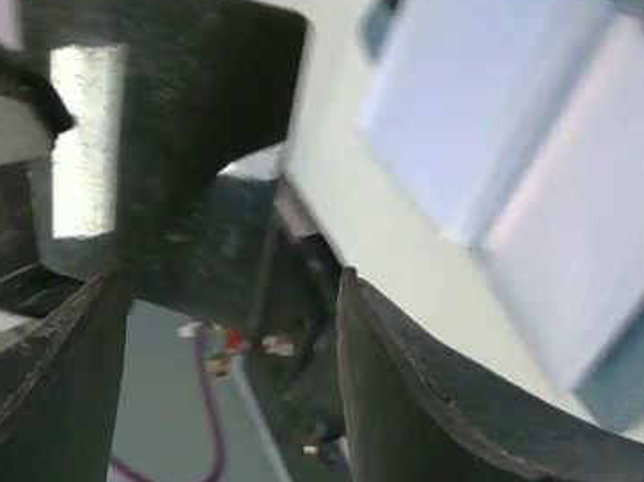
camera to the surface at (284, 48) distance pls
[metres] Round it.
0.13
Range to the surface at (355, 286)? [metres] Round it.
0.14
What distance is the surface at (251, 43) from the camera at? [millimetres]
128
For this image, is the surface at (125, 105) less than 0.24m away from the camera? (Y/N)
Y.
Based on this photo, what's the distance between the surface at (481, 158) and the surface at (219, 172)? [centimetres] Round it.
13
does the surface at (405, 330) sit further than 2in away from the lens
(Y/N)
Y.
